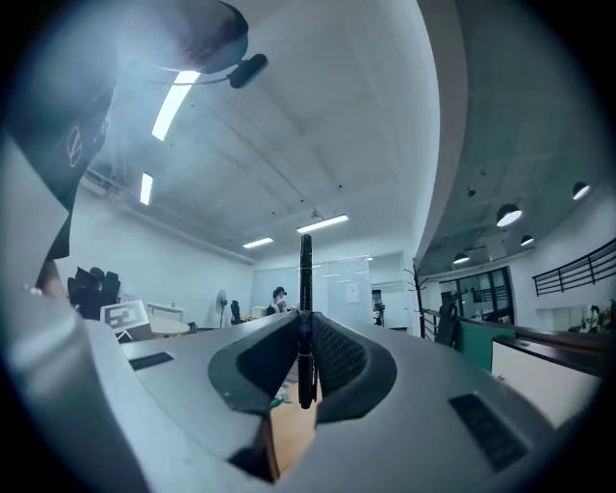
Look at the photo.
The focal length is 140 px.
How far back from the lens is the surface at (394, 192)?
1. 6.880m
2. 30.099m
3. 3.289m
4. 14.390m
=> 3.
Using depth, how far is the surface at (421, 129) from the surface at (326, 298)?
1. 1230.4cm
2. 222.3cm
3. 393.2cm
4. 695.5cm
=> 3.
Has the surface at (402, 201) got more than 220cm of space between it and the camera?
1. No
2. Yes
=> 2.
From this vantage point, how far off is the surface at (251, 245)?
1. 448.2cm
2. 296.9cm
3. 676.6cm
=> 1.
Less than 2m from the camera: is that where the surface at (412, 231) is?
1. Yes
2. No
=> 2.
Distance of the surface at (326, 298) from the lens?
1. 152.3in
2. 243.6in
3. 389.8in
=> 1.
